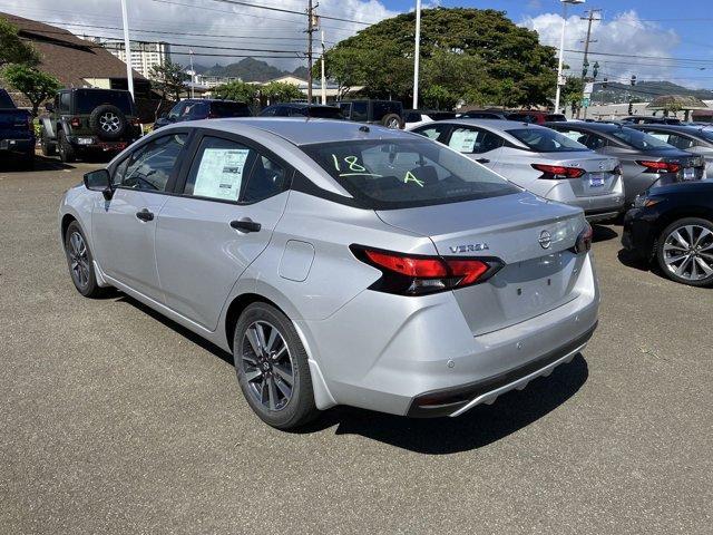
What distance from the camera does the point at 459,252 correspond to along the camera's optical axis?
8.42 ft

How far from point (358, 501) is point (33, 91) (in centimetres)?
3752

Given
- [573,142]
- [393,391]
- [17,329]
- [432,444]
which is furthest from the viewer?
[573,142]

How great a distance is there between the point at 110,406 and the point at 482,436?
2.11 metres

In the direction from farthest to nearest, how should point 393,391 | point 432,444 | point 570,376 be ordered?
point 570,376
point 432,444
point 393,391

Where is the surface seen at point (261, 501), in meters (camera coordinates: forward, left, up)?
(2.65, 0.42, -1.03)

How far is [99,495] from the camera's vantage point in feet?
8.79

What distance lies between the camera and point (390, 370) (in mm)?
2590

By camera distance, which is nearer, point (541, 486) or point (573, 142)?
point (541, 486)

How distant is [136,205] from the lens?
4105 mm

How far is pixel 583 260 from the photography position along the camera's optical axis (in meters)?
3.32

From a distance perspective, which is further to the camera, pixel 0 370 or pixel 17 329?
pixel 17 329

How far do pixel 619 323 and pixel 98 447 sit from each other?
3.93m

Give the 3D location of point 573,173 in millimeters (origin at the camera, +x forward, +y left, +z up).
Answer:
(7219, -2603, 1131)

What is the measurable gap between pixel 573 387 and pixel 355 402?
5.45 feet

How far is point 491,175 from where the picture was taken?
12.2 feet

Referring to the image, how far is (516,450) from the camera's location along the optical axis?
3041 mm

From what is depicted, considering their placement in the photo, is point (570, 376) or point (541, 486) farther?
point (570, 376)

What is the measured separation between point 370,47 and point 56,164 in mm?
44489

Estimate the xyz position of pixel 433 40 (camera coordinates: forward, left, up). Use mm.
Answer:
(59438, -7658, 22422)

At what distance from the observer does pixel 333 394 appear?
2.83 metres

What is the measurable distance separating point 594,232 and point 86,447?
7.59 m

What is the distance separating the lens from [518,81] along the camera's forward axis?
192 ft
